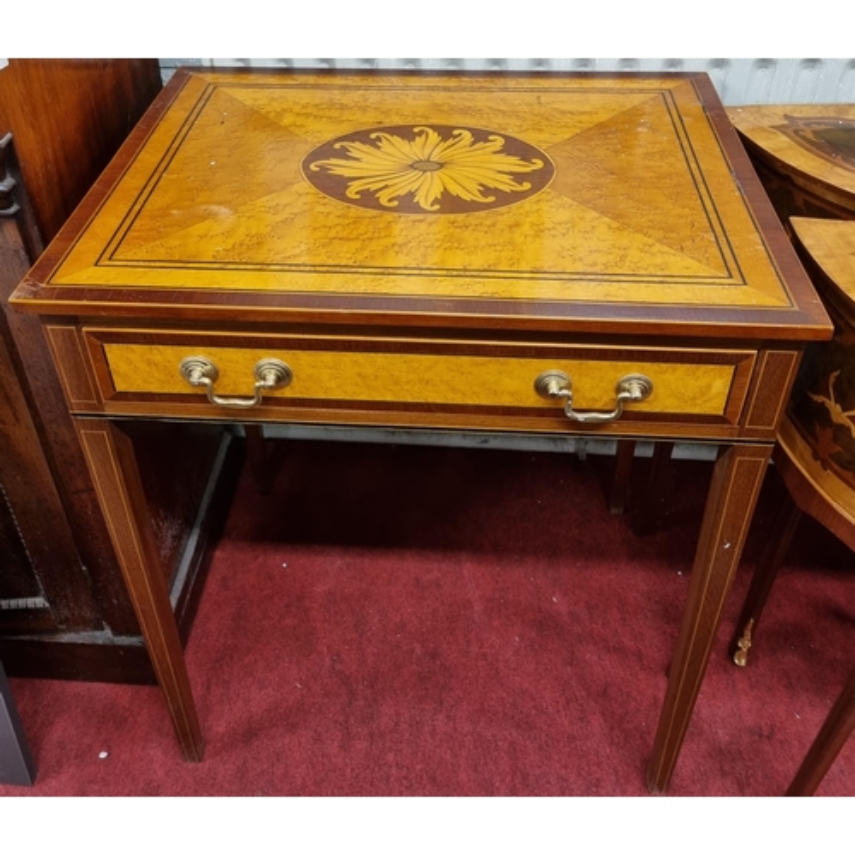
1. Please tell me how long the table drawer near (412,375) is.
About 56 centimeters
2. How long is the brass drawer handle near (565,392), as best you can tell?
About 10 centimeters
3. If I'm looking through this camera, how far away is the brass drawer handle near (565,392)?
About 119 centimeters
